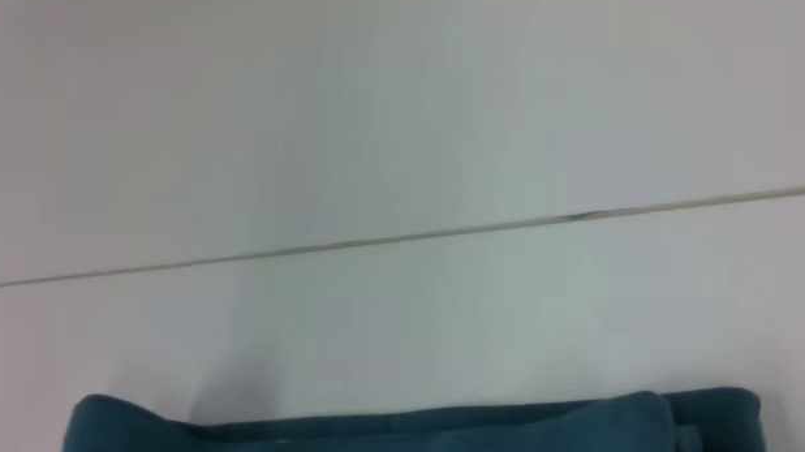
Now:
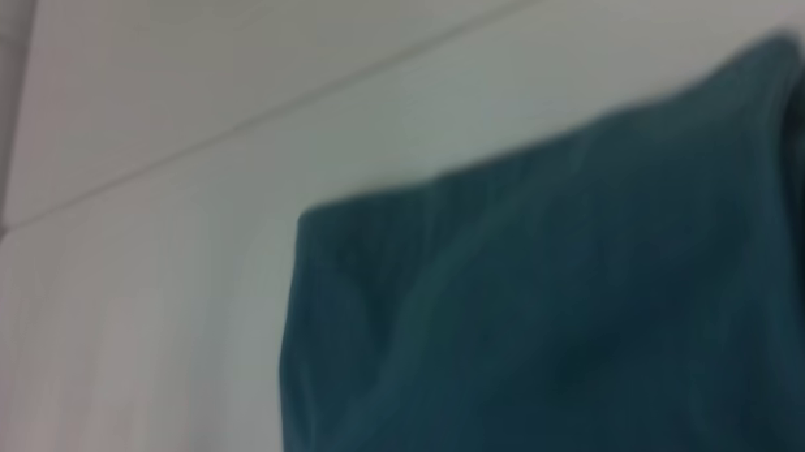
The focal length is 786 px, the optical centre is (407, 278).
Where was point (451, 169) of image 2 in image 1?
[321, 409]
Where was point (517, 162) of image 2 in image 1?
[405, 422]
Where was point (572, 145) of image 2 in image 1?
[473, 421]
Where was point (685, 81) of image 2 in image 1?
[606, 386]
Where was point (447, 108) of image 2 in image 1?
[328, 335]
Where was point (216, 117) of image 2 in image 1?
[27, 263]
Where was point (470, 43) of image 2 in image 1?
[367, 272]
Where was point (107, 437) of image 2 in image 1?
out of view
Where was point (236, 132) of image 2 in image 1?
[49, 287]
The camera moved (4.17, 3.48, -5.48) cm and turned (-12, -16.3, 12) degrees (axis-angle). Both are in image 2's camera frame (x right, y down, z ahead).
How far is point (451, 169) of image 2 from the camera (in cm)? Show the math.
In image 1: (321, 409)
Lens distortion: small
Corrected for the turn = (321, 409) rotated by (12, 16.3, -12) degrees = (557, 235)
Disparity in x = 557 - 451 = 106 px
Pixels from centre = 557 - 407 = 150 px
Depth = (focal length * move right - pixels from centre * move ahead) / disparity = (786 * 4.17 - 150 * (-5.48)) / 106 = (3277.62 - (-822)) / 106 = 4099.62 / 106 = 38.7 cm
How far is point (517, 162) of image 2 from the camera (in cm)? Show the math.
In image 1: (405, 422)
Lens distortion: small
Corrected for the turn = (405, 422) rotated by (12, 16.3, -12) degrees = (646, 232)
Disparity in x = 646 - 517 = 129 px
Pixels from centre = 646 - 407 = 239 px
Depth = (focal length * move right - pixels from centre * move ahead) / disparity = (786 * 4.17 - 239 * (-5.48)) / 129 = (3277.62 - (-1309.72)) / 129 = 4587.34 / 129 = 35.6 cm
